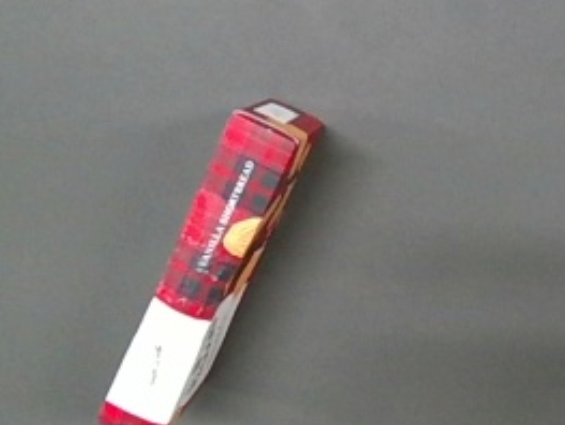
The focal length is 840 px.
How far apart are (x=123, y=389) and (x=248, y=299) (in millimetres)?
105

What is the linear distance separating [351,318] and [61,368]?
207 millimetres

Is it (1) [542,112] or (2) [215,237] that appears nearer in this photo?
(2) [215,237]

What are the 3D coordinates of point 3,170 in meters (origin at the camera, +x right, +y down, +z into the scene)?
(-0.183, -0.028, 0.600)

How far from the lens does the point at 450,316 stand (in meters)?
0.570

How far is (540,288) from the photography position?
21.86 inches

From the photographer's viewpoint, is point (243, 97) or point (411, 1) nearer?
point (411, 1)

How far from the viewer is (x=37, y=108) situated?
58.8 centimetres

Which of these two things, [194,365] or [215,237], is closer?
[215,237]

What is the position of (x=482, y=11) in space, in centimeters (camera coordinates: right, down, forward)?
(13.0, -13.1, 52.8)

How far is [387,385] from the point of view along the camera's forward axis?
0.587m

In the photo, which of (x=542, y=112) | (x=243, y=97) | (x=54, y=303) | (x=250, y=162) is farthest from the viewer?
(x=54, y=303)

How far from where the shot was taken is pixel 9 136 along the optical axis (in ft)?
1.950

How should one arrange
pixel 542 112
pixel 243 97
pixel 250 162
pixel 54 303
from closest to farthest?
pixel 250 162
pixel 542 112
pixel 243 97
pixel 54 303

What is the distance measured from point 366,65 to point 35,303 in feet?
0.925

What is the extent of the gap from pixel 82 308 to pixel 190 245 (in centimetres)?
13.9

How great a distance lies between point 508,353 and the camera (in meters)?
0.569

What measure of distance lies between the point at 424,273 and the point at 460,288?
0.090 ft

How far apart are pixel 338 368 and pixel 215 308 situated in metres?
0.122

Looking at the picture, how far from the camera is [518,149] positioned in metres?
0.540

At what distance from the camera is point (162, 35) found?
56.5 cm

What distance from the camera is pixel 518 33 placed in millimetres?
526

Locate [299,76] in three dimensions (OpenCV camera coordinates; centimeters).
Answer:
(1.3, -9.0, 55.5)
